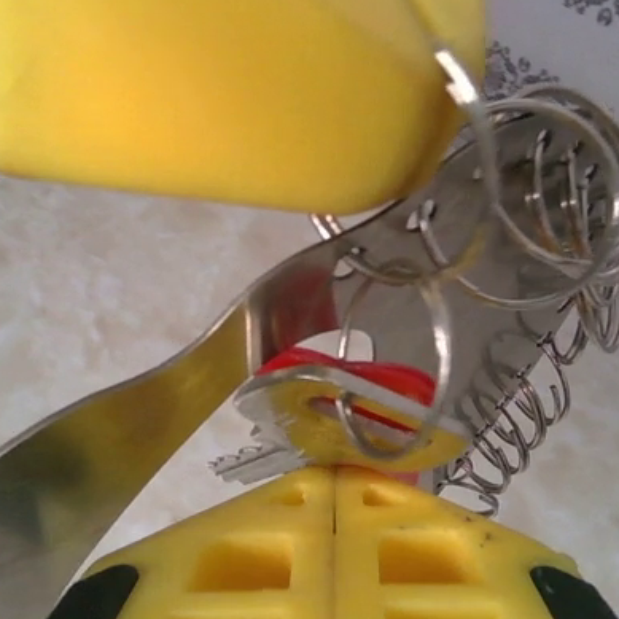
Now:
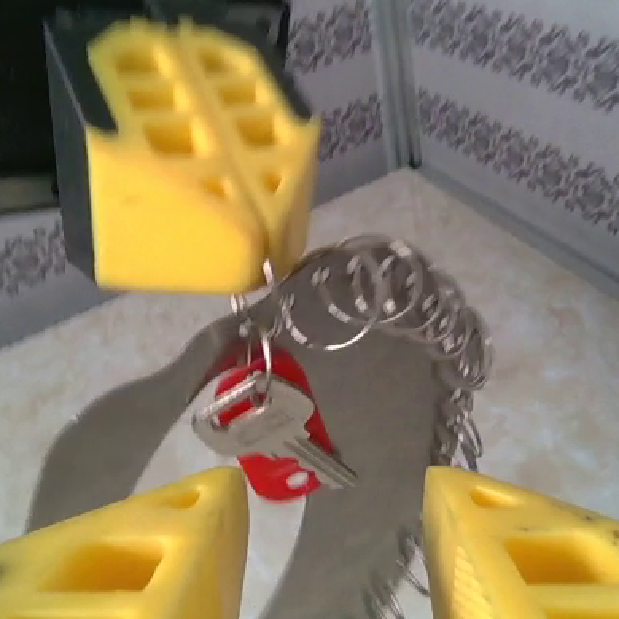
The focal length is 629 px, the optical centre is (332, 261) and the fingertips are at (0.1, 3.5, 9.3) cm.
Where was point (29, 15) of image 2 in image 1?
out of view
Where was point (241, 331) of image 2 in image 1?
[338, 268]
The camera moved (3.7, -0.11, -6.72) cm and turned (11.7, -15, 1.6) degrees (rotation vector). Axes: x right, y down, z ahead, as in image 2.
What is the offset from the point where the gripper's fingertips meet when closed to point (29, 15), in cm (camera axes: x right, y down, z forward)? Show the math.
In image 1: out of view, so can't triangulate
Depth by eye ≈ 14.5 cm
Right of the camera ≈ -7.1 cm
Down from the camera ≈ -5.8 cm
From the fingertips = (right, down, depth) - fingertips = (-7.1, -5.8, 14.5) - (0.1, 3.5, 9.3) = (-7.2, -9.3, 5.2) cm
Between the fingers? no
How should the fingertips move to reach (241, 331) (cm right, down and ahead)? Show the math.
In image 1: (338, 268)
Lens distortion: small
Without the rotation = (338, 268) rotated by (-11.7, 15, -1.6) degrees = (512, 400)
Shift in x = 512 - 241 = 271 px
Pixels from centre = 512 - 332 = 180 px
Depth = (focal length * move right - pixels from centre * move ahead) / shift = (629 * 3.7 - 180 * (-6.72)) / 271 = (2327.3 - (-1209.6)) / 271 = 3536.9 / 271 = 13.1 cm
Right of the camera = (x - centre x) * depth / focal length = (241 - 332) * 13.1 / 629 = -1.9 cm
Down from the camera = (y - centre y) * depth / focal length = (331 - 261) * 13.1 / 629 = 1.5 cm
From the fingertips = (right, down, depth) - fingertips = (-1.9, 1.5, 13.1) - (0.1, 3.5, 9.3) = (-2.0, -2.0, 3.8) cm
Between the fingers? no
